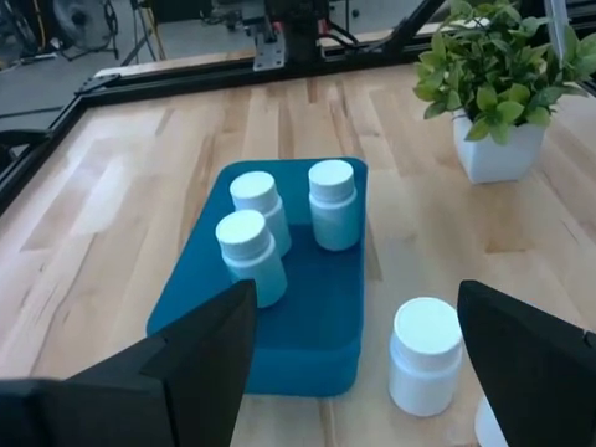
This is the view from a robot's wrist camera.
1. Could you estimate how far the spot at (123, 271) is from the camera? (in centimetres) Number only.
37.5
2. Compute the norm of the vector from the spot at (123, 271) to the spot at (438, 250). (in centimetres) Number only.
28.2
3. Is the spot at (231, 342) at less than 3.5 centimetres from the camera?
Nope.
